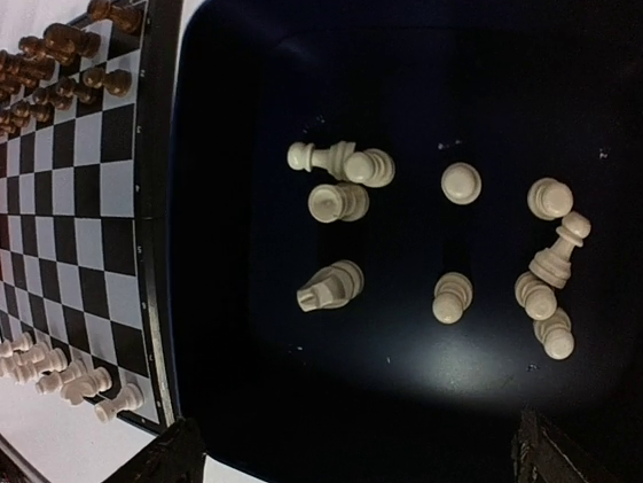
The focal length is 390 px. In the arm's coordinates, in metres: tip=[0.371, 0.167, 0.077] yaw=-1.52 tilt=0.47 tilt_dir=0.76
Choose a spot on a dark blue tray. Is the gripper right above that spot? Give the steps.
Dark blue tray: at (401, 404)
Where the gripper would land: (412, 344)
Offset right in the picture ≈ -0.004 m
Offset up in the picture ≈ -0.031 m
Picture right, in the arm's axes = (cos(yaw), sin(yaw)) = (cos(-1.52), sin(-1.52)) = (0.051, -0.999)
Picture up, in the arm's axes = (-sin(yaw), cos(yaw)) = (0.999, 0.051)
Move = offset right × picture right + offset up × picture up = -0.004 × (0.051, -0.999) + (-0.031) × (0.999, 0.051) = (-0.031, 0.002) m
Target = tip + move = (0.371, 0.167) + (-0.031, 0.002) = (0.340, 0.169) m
Distance to move = √((-0.031)² + 0.002²) = 0.031 m
Lined up (within 0.02 m)? 0.031 ≥ 0.02, so no
